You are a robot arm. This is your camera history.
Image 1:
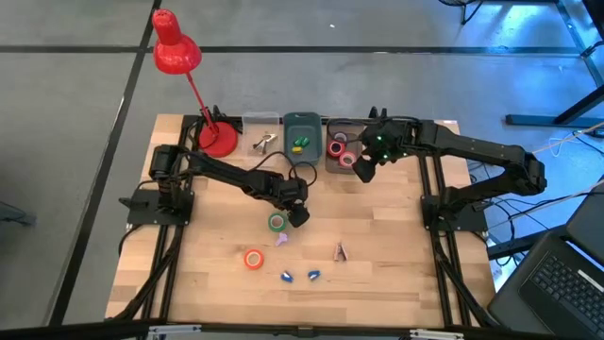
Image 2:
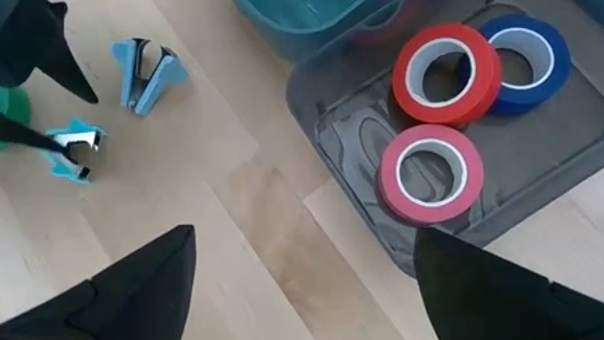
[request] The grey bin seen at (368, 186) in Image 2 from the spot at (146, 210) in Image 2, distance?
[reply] 6.5 inches
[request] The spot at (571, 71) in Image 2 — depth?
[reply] 12.1 inches
